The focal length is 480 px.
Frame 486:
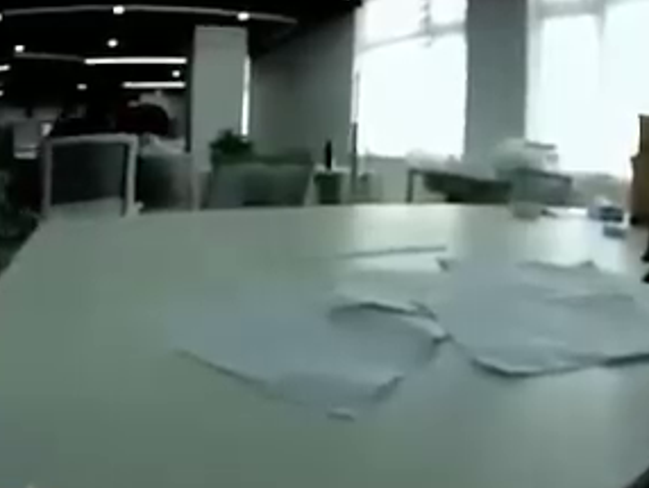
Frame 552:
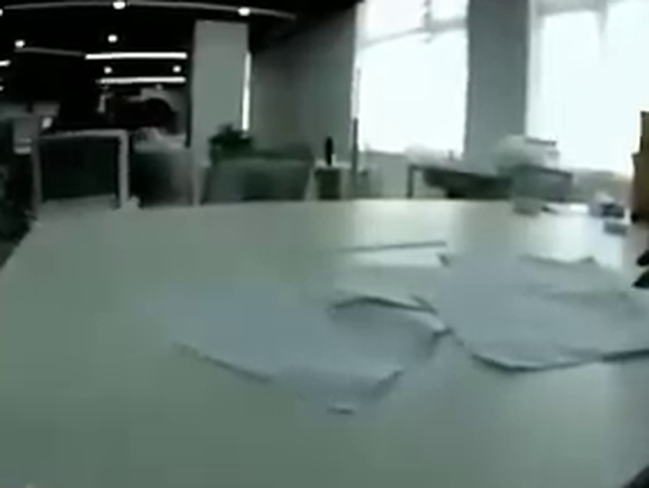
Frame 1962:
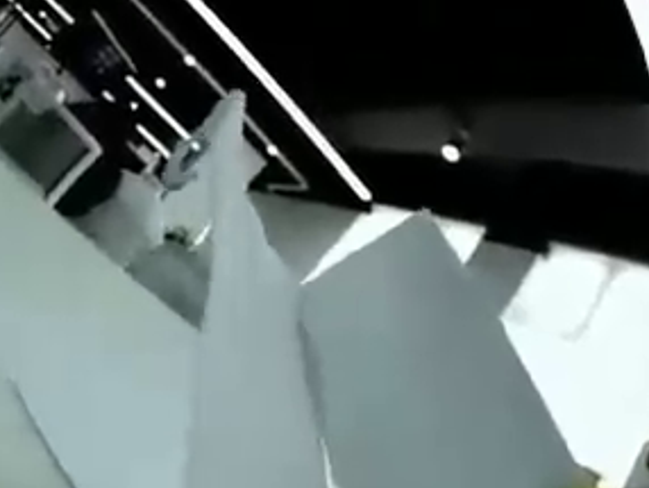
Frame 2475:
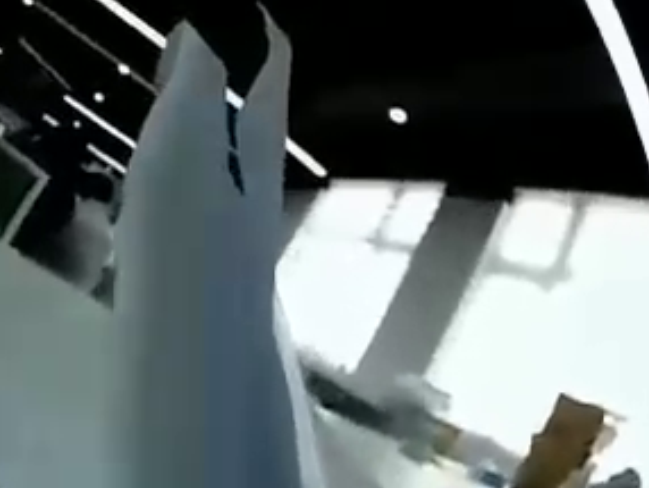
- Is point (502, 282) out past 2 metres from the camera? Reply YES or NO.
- YES
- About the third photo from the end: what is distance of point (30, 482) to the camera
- 0.19 metres
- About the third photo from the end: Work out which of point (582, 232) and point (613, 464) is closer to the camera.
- Point (613, 464)
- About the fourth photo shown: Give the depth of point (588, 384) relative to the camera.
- 2.25 metres
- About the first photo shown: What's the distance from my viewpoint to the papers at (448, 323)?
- 0.47 metres
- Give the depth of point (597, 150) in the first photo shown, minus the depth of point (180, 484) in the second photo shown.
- 2.33 metres
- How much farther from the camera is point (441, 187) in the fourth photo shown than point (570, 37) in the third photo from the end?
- 1.43 metres
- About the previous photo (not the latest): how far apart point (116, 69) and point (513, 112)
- 2.54 metres
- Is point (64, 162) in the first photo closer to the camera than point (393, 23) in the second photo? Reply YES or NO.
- YES
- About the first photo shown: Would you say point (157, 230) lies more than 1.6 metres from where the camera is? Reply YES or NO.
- NO
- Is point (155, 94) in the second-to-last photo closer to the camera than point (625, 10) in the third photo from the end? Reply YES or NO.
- NO
